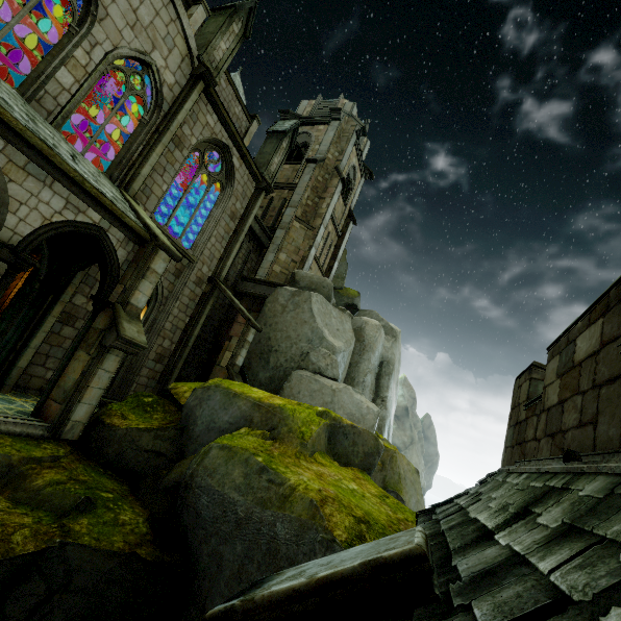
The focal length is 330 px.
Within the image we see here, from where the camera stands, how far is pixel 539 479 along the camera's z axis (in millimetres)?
3461

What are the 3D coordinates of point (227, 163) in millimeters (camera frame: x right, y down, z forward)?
(-4103, -7270, 16475)

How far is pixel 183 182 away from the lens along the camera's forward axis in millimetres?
19953

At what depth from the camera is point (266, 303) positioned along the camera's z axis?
1761cm

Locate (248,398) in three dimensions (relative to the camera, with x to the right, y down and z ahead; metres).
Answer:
(-1.60, 2.26, 8.52)

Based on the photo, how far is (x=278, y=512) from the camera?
5159mm

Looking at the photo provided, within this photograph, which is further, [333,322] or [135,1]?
[333,322]

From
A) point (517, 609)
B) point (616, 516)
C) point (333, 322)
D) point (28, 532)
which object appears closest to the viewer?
point (517, 609)

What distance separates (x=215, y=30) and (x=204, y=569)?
58.9ft

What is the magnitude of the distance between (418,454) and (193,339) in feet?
209

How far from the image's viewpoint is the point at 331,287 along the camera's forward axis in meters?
19.0

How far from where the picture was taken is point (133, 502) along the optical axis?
7.00 metres

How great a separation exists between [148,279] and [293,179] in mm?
15891

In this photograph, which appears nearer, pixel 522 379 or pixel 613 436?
pixel 613 436

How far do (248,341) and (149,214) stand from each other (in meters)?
6.44

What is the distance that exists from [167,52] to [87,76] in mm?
3536

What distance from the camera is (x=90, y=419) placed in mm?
8968

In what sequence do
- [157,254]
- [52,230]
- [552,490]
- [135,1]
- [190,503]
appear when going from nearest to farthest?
[552,490] → [190,503] → [52,230] → [157,254] → [135,1]

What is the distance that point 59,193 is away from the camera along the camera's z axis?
7573 millimetres

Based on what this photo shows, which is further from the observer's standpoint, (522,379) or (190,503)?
(522,379)

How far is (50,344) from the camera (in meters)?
10.6

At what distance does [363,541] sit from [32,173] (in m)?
9.32

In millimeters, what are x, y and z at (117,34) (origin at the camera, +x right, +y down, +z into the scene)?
(-6104, -8686, 10544)
